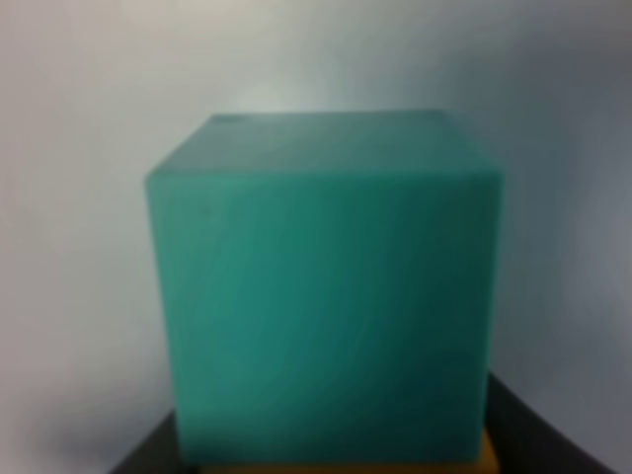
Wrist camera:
Q: What is the distance between the camera and the teal cube at (325, 285), in centimeters? Just the number.
A: 7.0
Q: For point (569, 64) and point (464, 175), which is farther from the camera?
A: point (569, 64)
Q: distance from camera to point (157, 31), in centimeters? Just the number.
A: 9.4
Q: Compute the depth of point (336, 403) in camera coordinates. I need it in centimeters. Just the number.
A: 7.6
Q: Quick one: depth of point (20, 380), in centimeters? Just the number.
A: 11.5
Q: Depth estimate for point (247, 397), please. I need it in centimeters. Just the number.
A: 7.6
Q: Can you tell how far point (512, 302) is from the camera, in centimeters? Just the number.
A: 11.3
